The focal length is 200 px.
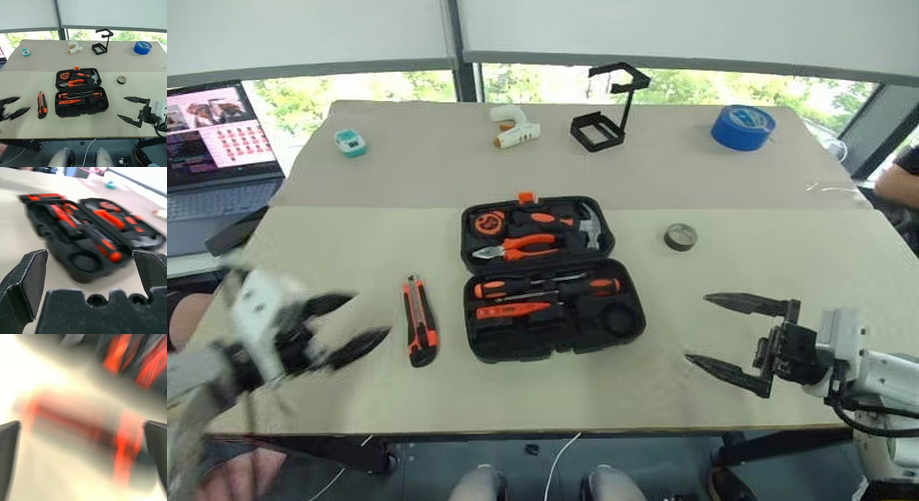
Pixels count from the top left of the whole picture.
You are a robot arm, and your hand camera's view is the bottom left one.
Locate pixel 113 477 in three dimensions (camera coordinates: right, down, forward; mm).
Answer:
(24, 48, 159)

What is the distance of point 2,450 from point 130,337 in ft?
0.686

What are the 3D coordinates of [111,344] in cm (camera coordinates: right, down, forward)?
(3.1, -8.3, 22.6)

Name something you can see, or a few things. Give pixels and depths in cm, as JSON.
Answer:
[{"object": "knife", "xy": [82, 428], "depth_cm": 18.3}]

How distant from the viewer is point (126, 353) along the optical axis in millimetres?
221

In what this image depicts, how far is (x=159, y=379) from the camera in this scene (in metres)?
0.203

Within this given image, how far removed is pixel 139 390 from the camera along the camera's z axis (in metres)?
0.201

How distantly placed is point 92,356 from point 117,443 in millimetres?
107

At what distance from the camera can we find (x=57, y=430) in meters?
0.178

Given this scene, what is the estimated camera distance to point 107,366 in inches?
8.59

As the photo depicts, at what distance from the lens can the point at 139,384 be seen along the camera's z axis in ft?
0.658

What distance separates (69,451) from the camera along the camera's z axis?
0.169 m

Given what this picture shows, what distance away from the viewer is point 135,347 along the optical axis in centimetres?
22.7

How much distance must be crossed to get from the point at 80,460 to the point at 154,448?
0.266ft

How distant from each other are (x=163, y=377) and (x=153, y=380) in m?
0.013
